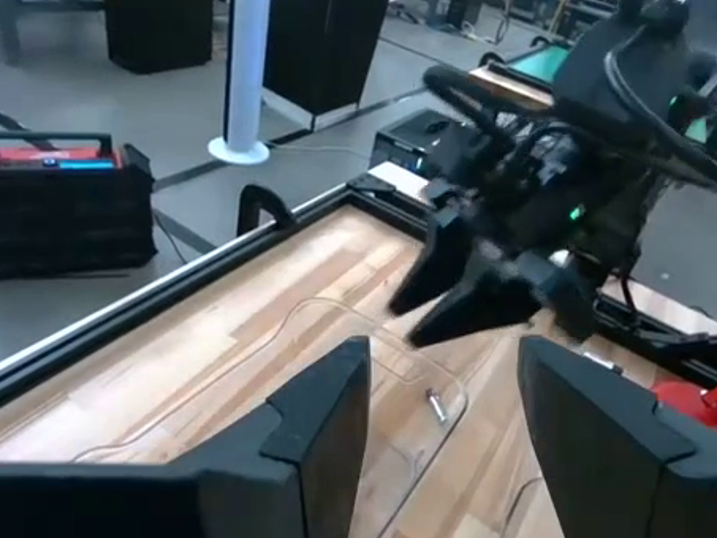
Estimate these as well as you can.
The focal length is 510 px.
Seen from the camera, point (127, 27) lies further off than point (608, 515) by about 313.2 cm.
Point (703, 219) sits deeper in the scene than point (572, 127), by 304.7 cm.
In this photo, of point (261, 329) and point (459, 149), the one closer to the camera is point (459, 149).
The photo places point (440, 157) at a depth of 31.0 cm.
